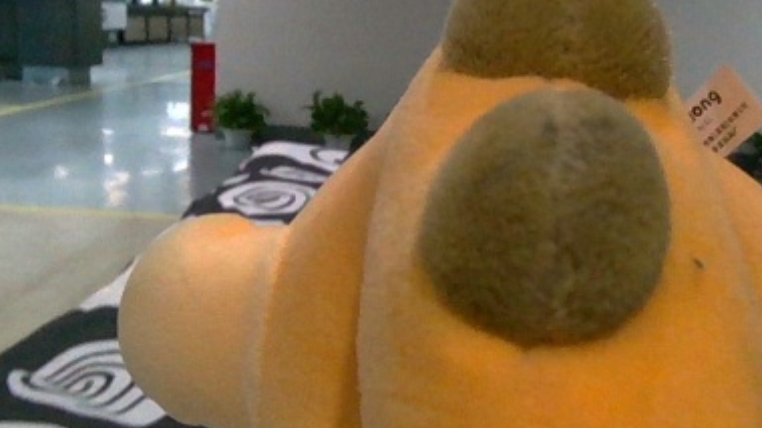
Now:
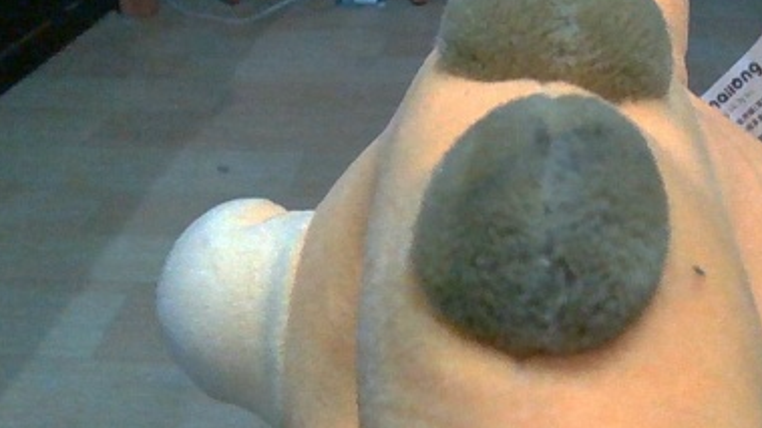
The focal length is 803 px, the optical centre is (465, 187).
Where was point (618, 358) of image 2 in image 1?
moved
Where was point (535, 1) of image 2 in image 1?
moved
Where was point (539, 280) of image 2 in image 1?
moved
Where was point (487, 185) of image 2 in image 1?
moved
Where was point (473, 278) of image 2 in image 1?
moved
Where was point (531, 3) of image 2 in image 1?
moved
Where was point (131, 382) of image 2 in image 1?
out of view
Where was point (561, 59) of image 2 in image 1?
moved
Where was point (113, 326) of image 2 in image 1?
out of view
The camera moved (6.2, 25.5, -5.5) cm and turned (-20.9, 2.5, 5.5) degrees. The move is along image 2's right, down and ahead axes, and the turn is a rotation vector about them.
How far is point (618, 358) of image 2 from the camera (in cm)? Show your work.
In image 1: it moved, so can't triangulate
Depth by eye ≈ 6.9 cm
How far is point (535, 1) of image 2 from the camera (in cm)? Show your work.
In image 1: it moved, so can't triangulate
Depth by eye ≈ 8.9 cm
